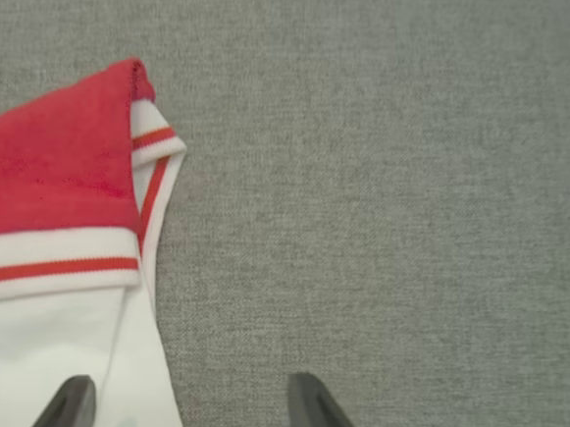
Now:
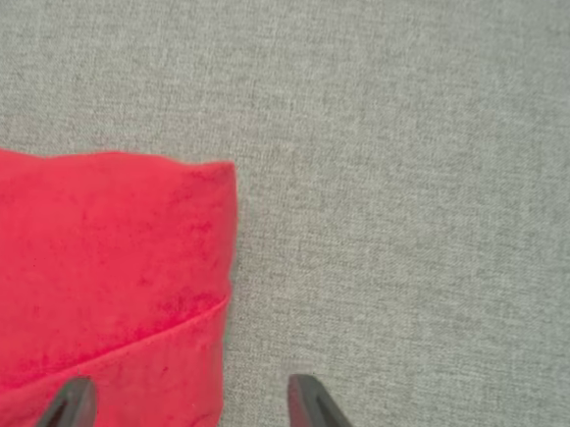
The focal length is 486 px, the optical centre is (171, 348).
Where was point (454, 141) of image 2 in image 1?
[217, 85]
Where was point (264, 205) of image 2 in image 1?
hidden
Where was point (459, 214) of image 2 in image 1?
[230, 159]
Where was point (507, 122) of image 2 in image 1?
[270, 56]
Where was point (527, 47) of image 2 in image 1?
out of view
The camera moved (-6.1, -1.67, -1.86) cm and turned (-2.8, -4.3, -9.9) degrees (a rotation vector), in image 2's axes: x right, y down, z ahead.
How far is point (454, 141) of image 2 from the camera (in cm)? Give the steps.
Same point in image 1: (217, 85)
Lens distortion: small
Corrected for the turn = (217, 85) rotated by (2.8, 4.3, 9.9) degrees = (305, 65)
Shift in x = 305 - 454 = -149 px
Pixels from centre = 305 - 171 = 134 px
Depth = (focal length × move right - pixels from centre × move ahead) / shift = (486 × (-6.1) - 134 × (-1.86)) / (-149) = (-2964.6 - (-249.24)) / (-149) = -2715.36 / (-149) = 18.2 cm
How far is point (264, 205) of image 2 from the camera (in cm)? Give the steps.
Same point in image 1: hidden, so can't triangulate
Estimated depth ≈ 18.1 cm
